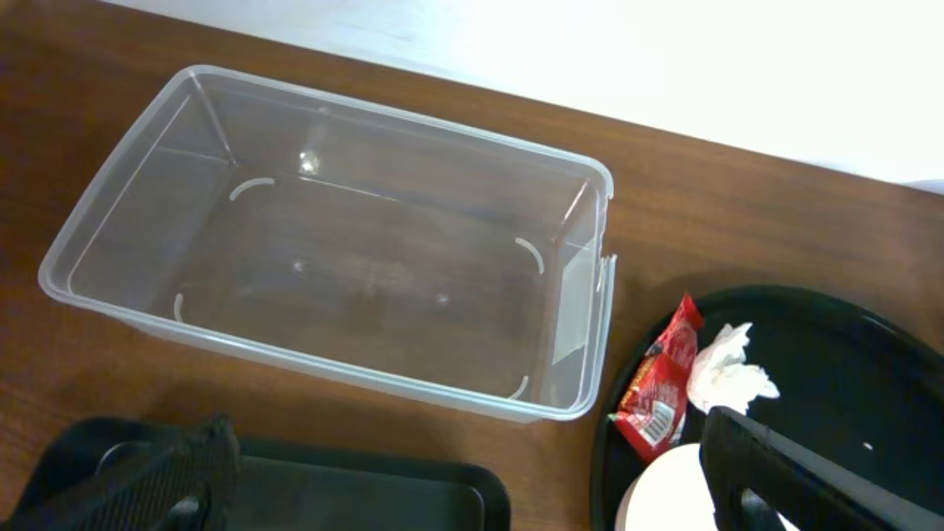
- If you want to line up with the shallow black tray at (857,375), is it a left or a right move? Reply in plain English.
- For the shallow black tray at (857,375), it's right.
- Please estimate how far the shallow black tray at (857,375) lies ahead of the gripper tips along its pointing axis. A rough figure will do. Reply in plain English.
- About 25 cm.
